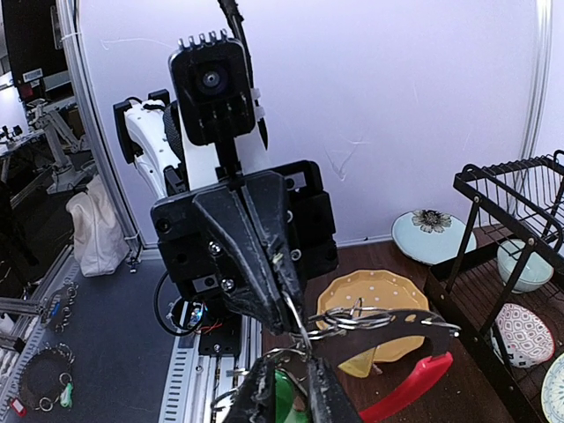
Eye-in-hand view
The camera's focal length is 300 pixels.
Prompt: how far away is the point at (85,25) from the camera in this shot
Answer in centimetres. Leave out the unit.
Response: 41.7

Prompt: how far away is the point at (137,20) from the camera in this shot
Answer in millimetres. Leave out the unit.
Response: 430

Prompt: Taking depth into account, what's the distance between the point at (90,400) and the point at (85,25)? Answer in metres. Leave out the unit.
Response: 0.681

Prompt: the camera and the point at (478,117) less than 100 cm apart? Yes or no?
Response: Yes.

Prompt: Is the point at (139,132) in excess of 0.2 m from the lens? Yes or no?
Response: Yes.

